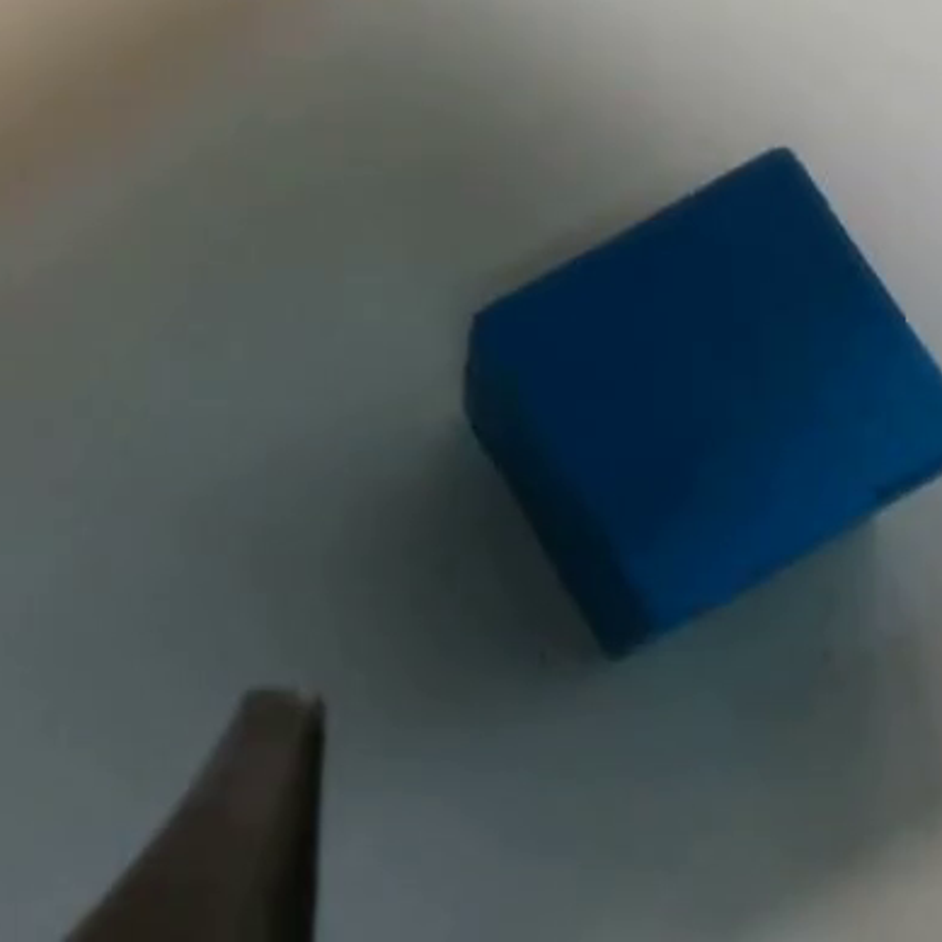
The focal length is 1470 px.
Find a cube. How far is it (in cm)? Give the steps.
Location: (715, 398)
Edge pixels: (611, 239), (802, 556)
Apparent size = √((802 − 611)² + (556 − 239)²) = 370 px
Physical size ≈ 4.7 cm
Depth = focal length × physical size ÷ apparent size = 1470 × 4.7 ÷ 370 = 18.7 cm
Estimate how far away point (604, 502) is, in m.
0.185
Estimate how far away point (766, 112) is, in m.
0.257
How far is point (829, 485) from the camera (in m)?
0.184
